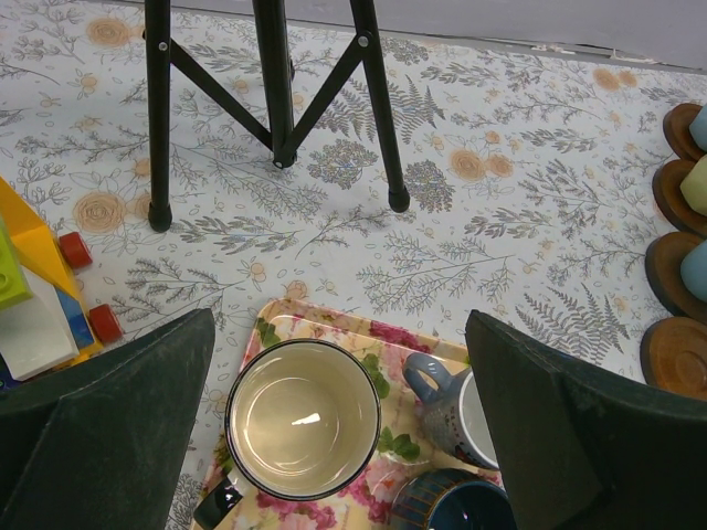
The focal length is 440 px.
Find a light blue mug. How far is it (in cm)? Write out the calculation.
Pixel: (455, 425)
Endpoints: (431, 357), (472, 464)
Span in pixels = sqrt((472 - 431)^2 + (464 - 357)^2) = 115 px
Physical span ≈ 7.1 cm
Distance = focal length * physical span / span in pixels = 440 * 7.1 / 115 = 27.2 cm
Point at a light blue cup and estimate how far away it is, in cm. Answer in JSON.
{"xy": [693, 269], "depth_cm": 45.1}
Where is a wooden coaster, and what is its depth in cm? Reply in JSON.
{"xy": [676, 122], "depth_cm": 57.0}
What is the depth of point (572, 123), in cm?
53.4
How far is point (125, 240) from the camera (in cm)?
35.2
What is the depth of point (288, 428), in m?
0.320
